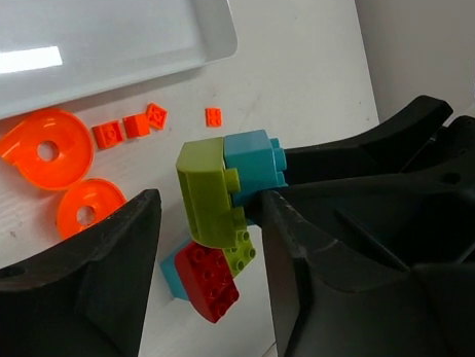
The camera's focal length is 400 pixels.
Is it true or false that the translucent orange round lego at pixel <96, 195> lies on the side of the lime green brick at pixel <207, 184> opposite the left?
Answer:
False.
If someone said the camera shows the translucent orange round lego at pixel <96, 195> on the gripper's right, would you disagree or agree?
Answer:
Disagree.
